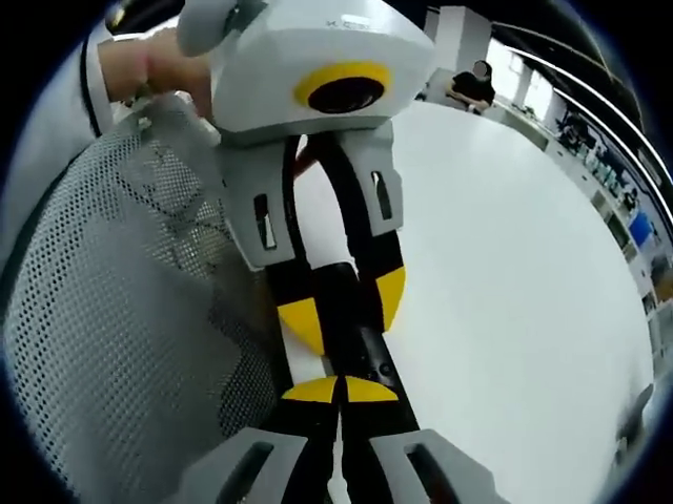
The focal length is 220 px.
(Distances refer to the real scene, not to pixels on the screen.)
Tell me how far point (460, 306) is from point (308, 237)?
0.496 feet

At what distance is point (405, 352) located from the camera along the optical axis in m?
0.150

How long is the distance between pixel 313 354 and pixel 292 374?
21 mm

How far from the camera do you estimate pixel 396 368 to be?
0.471ft

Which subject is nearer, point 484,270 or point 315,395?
point 315,395

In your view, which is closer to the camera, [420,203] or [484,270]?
[484,270]

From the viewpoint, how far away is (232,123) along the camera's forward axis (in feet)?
0.198

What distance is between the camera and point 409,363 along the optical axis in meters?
0.145

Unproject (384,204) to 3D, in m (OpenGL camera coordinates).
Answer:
(0.027, 0.037, -0.124)

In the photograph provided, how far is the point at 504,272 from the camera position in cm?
19.3

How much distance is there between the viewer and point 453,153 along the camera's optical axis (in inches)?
13.34

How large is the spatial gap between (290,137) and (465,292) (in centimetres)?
18.6

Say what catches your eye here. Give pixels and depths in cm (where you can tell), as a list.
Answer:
- person (475,79)
- remote (368,357): 13.9 cm

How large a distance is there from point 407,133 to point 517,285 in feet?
1.137

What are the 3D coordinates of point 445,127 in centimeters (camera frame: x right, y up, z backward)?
(27.4, 35.8, -43.4)

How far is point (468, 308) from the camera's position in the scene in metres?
0.170

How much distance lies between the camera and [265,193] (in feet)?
0.328

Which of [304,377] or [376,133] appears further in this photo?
[304,377]
